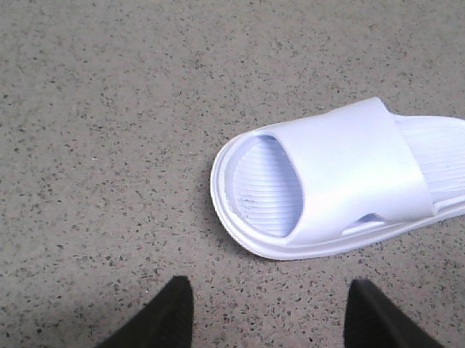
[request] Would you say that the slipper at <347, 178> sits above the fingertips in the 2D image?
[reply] yes
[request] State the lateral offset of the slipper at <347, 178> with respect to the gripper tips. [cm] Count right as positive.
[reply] 4.6
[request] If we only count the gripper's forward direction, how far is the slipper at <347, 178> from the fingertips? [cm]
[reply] 13.4
